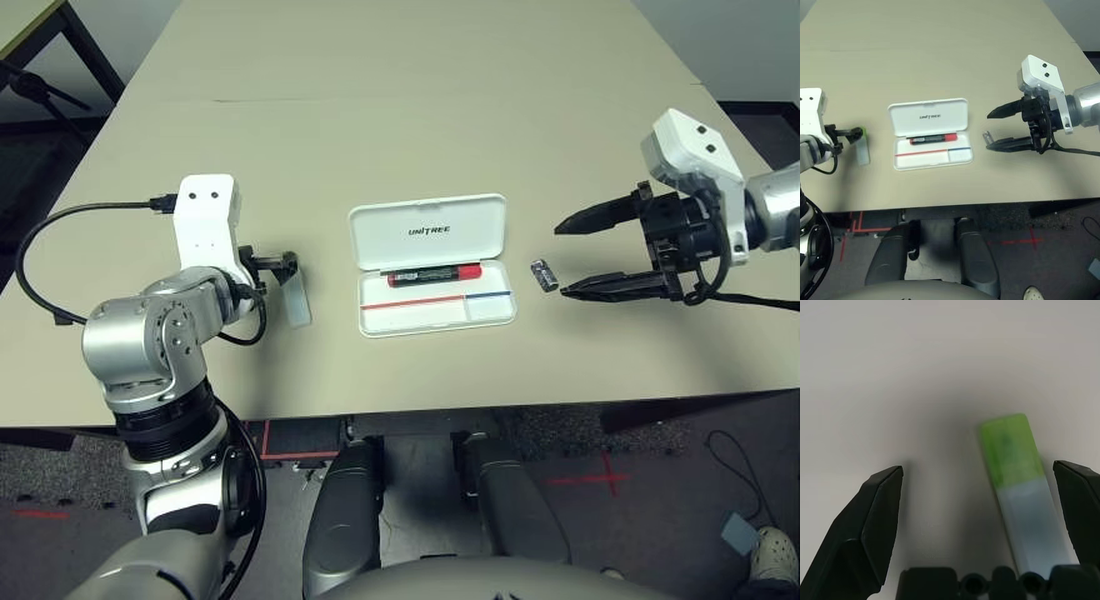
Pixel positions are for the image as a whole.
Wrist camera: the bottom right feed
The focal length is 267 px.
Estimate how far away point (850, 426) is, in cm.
15.1
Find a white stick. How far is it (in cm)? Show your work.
Position in the image: (1022, 489)
Edges: (998, 504), (1049, 489)
Span in pixels = sqrt((1049 - 998)^2 + (504 - 489)^2) = 53 px
True span: about 2.8 cm
Distance = focal length * true span / span in pixels = 267 * 2.8 / 53 = 14.1 cm
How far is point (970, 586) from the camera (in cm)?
6.2
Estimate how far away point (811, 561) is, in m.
0.138
